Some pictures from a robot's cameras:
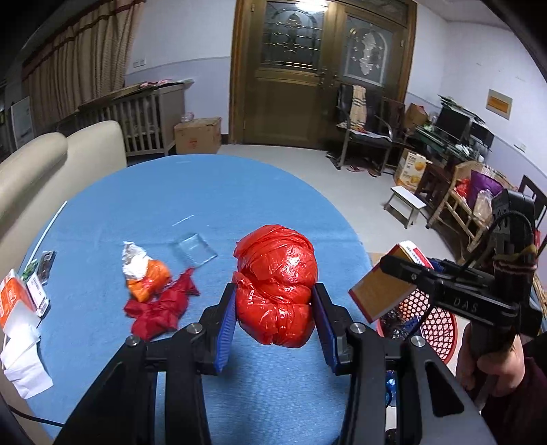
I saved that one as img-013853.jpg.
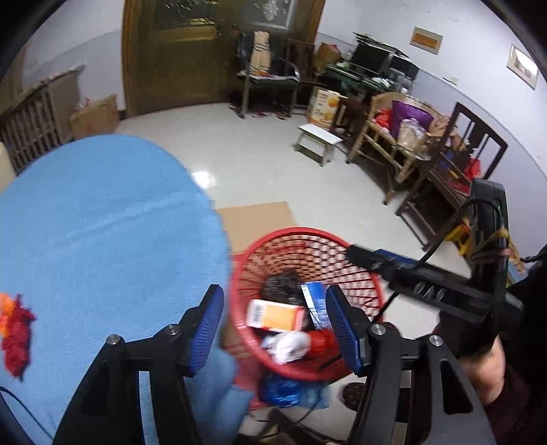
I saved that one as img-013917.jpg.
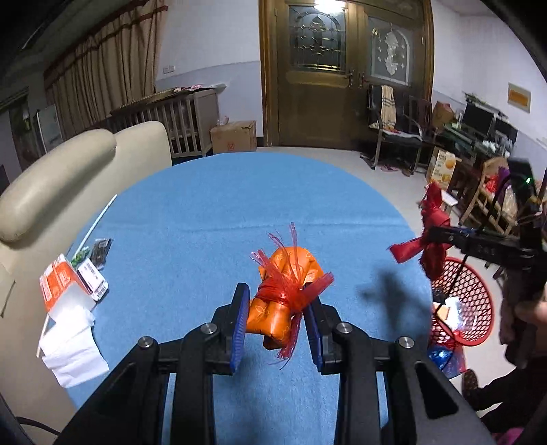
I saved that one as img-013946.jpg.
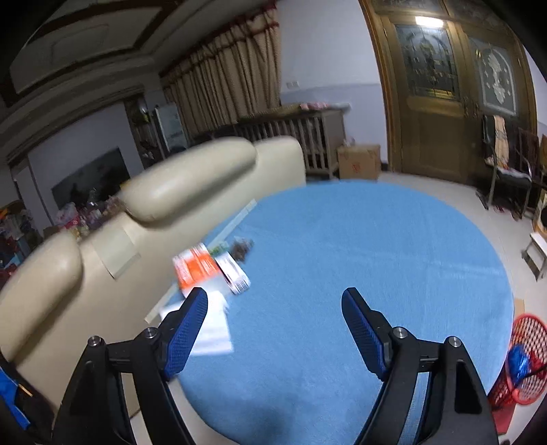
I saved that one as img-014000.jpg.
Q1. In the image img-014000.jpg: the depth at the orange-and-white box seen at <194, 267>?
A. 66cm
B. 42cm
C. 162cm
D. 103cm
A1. B

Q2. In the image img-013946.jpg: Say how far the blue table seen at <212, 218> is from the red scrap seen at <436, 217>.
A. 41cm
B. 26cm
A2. A

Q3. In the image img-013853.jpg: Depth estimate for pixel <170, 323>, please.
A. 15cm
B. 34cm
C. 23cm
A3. C

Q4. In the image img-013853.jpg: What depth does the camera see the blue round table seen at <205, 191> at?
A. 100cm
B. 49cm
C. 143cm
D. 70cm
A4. B

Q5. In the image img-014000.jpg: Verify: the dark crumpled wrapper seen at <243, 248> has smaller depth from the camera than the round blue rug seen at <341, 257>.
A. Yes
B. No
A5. B

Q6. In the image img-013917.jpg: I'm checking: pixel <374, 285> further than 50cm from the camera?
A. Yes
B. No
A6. B

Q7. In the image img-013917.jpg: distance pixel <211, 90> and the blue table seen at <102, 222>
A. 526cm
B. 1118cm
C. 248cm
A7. C

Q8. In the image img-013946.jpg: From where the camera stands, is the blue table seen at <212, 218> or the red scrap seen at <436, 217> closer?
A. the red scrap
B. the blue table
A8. A

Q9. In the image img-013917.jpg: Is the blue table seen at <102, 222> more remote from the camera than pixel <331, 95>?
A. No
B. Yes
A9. A

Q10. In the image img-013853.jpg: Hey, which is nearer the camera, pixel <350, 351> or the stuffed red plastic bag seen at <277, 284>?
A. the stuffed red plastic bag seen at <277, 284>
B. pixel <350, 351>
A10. B

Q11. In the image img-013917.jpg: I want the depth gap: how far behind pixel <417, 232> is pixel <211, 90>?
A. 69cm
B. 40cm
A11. A

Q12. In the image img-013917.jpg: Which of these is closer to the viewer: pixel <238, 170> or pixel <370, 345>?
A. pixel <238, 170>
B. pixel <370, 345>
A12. B

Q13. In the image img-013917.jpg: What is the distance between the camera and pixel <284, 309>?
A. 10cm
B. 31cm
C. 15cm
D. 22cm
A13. B

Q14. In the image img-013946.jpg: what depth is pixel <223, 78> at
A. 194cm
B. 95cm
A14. A

